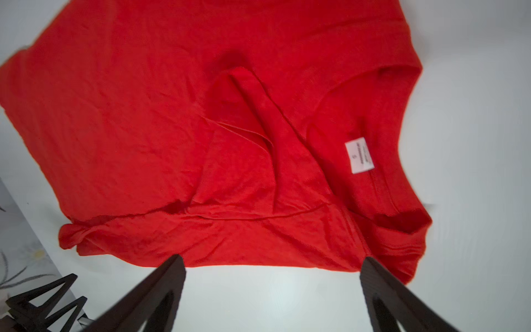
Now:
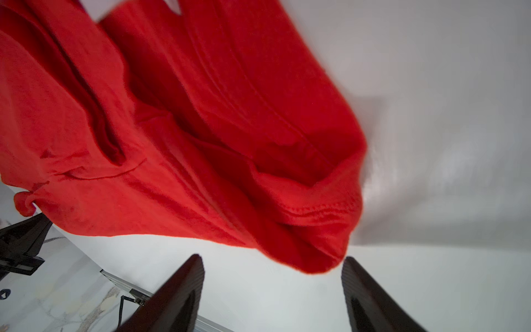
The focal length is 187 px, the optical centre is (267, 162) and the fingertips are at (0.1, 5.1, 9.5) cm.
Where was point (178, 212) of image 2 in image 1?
[299, 247]
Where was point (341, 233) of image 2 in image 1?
[415, 260]
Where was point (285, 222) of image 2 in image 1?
[382, 253]
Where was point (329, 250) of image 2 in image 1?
[407, 270]
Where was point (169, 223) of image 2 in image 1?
[280, 255]
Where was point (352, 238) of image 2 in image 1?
[419, 263]
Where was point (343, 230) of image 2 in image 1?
[416, 258]
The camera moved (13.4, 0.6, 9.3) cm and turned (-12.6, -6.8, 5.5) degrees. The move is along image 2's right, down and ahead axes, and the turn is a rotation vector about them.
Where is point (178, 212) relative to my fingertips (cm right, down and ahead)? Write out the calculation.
In image 1: (299, 247)
Lens distortion: small
With the camera's turn undone = (299, 247) rotated by (12.6, 6.8, -5.5) degrees = (325, 199)
Parallax in x = 325 - 178 = 147 px
Pixels from centre = 325 - 267 = 58 px
Depth = (focal length × move right - pixels from centre × move ahead) / parallax = (187 × 13.4 - 58 × 9.3) / 147 = (2505.8 - 539.4) / 147 = 1966.4 / 147 = 13.4 cm
Right of the camera ≈ -6.4 cm
Down from the camera ≈ 3.3 cm
Offset = (right, down, depth) - fingertips = (-6.4, 3.3, 13.4) - (0.1, 5.1, 9.5) = (-6.5, -1.8, 3.9) cm
Would closing now pinch that exact spot? no
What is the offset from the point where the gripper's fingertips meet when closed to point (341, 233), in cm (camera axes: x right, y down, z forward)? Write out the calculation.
In image 1: (415, 260)
Lens distortion: small
With the camera's turn undone = (415, 260) rotated by (12.6, 6.8, -5.5) degrees = (448, 204)
Parallax in x = 448 - 341 = 107 px
Pixels from centre = 448 - 267 = 181 px
Depth = (focal length × move right - pixels from centre × move ahead) / parallax = (187 × 13.4 - 181 × 9.3) / 107 = (2505.8 - 1683.3) / 107 = 822.5 / 107 = 7.7 cm
Right of the camera = (x - centre x) × depth / focal length = (341 - 267) × 7.7 / 187 = 3.0 cm
Down from the camera = (y - centre y) × depth / focal length = (233 - 162) × 7.7 / 187 = 2.9 cm
Offset = (right, down, depth) - fingertips = (3.0, 2.9, 7.7) - (0.1, 5.1, 9.5) = (2.9, -2.2, -1.8) cm
Would closing now pinch that exact spot? no
